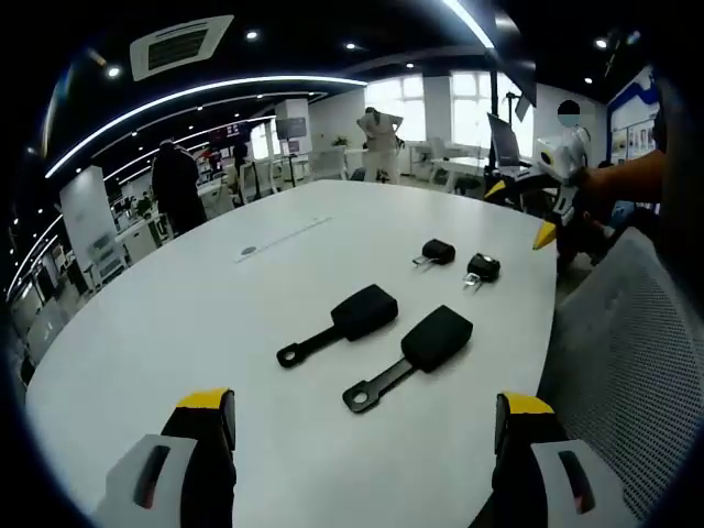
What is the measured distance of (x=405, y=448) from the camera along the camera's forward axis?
0.543 ft

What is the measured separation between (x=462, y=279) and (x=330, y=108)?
7103mm

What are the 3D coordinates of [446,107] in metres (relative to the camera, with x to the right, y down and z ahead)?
(1.702, -3.550, 3.552)

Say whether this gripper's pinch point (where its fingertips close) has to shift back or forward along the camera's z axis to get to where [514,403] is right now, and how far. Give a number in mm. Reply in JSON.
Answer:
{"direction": "back", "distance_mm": 37}

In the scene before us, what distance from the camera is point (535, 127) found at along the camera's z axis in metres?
2.540

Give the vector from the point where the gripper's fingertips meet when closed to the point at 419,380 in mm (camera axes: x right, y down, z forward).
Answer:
(56, 45, 108)

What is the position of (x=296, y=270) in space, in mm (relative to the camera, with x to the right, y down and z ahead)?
(-122, -21, 419)

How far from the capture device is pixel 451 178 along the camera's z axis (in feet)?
7.232

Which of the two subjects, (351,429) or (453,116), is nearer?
(351,429)

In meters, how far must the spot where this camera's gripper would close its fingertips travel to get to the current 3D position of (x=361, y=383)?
0.115

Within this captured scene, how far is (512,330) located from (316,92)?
7.033 meters

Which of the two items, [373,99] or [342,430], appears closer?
[342,430]

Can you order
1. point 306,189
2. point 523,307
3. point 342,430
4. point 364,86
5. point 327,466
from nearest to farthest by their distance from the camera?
point 327,466 → point 342,430 → point 523,307 → point 306,189 → point 364,86

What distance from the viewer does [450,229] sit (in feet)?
1.669

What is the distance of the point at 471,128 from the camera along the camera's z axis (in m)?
3.489

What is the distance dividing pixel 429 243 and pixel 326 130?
22.806ft

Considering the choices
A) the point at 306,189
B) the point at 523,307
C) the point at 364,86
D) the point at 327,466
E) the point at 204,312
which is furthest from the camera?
the point at 364,86

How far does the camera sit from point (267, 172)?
2626 mm

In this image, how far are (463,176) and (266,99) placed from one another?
5.781 meters

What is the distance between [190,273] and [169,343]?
0.796 feet

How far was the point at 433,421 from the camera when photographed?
7.22 inches

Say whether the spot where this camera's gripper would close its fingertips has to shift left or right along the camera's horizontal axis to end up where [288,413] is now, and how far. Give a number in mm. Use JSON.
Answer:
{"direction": "left", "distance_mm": 79}

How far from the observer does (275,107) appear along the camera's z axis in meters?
5.041

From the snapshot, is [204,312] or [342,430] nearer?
[342,430]

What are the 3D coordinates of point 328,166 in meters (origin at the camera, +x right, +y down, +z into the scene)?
(-0.548, -1.835, 3.387)

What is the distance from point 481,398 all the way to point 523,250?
36.6 cm

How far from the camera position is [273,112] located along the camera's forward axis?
206.17 inches
